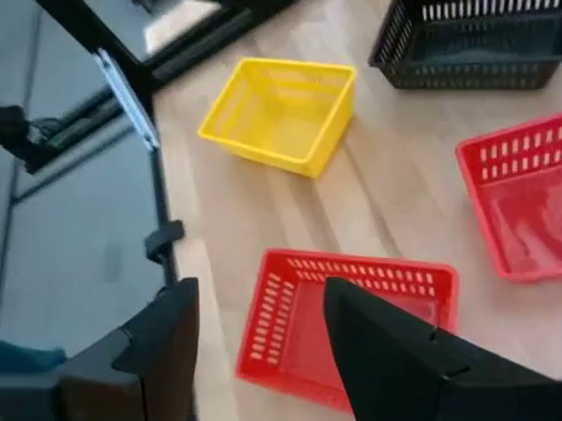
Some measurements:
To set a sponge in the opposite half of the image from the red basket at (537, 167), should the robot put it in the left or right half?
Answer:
left
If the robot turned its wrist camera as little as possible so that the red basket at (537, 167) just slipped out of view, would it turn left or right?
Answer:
left
